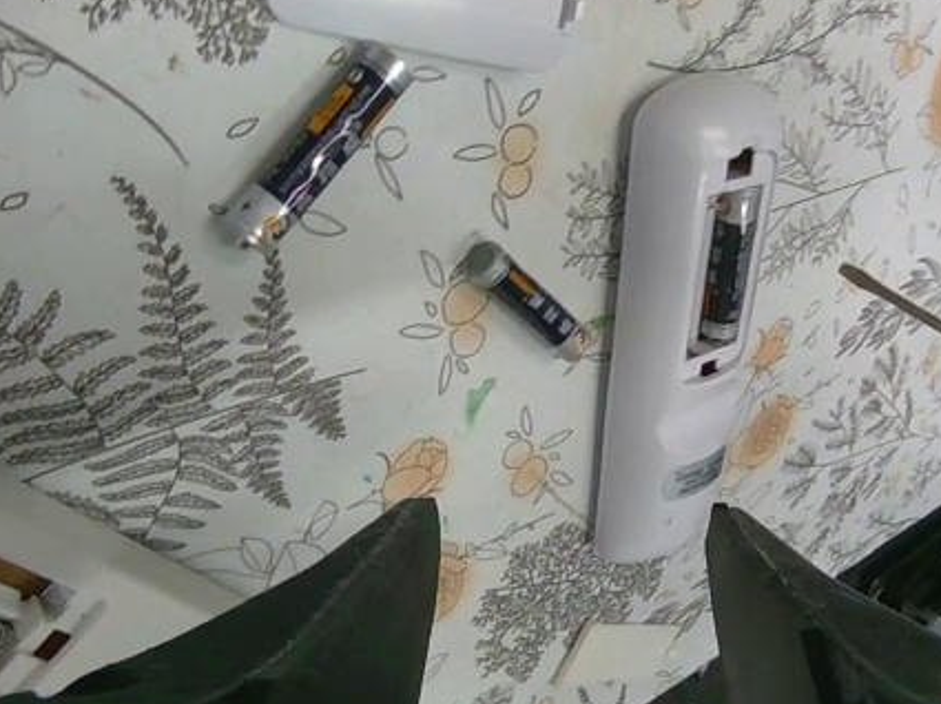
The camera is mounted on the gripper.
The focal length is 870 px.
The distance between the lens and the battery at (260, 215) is 0.148 m.
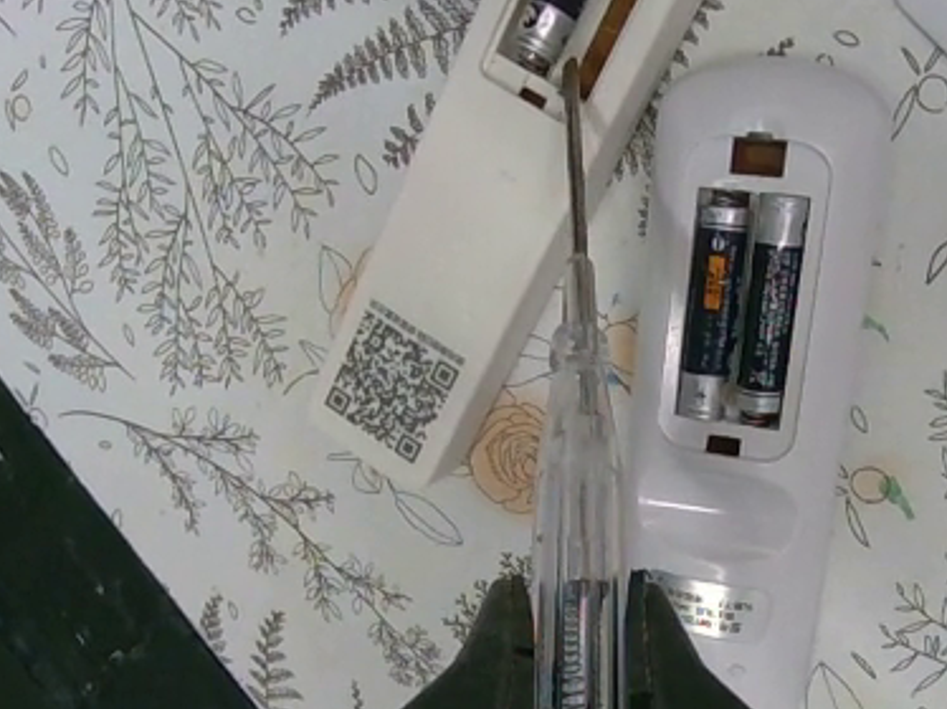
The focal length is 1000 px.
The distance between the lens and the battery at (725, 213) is 0.190 m.
